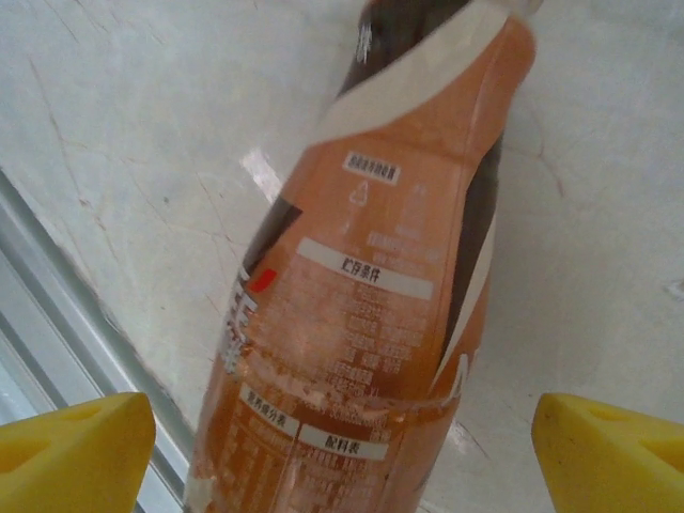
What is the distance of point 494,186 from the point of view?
82 mm

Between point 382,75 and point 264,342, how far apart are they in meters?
0.055

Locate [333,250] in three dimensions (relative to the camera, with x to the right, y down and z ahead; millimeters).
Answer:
(-1, -1, 75)

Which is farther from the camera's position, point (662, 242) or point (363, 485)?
point (662, 242)

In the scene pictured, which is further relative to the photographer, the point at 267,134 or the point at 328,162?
the point at 267,134

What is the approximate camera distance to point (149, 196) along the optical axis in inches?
5.66

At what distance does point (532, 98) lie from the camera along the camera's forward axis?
10.3cm

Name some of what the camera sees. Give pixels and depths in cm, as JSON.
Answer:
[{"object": "aluminium rail", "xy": [64, 321], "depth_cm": 16.9}, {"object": "brown-and-orange labelled bottle", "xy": [374, 278], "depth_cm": 7.3}]

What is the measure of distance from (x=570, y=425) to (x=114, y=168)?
0.152 m

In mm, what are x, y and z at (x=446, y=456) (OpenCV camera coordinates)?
(34, 62, 131)

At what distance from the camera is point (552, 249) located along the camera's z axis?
109 mm

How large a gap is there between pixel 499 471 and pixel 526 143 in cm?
9.6

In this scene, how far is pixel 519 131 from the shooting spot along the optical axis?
0.105 m

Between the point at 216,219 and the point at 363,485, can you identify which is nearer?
the point at 363,485

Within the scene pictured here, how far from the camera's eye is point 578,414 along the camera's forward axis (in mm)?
77

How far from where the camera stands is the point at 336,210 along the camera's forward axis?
76mm

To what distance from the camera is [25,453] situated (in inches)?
2.77

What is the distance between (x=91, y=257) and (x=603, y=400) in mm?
176
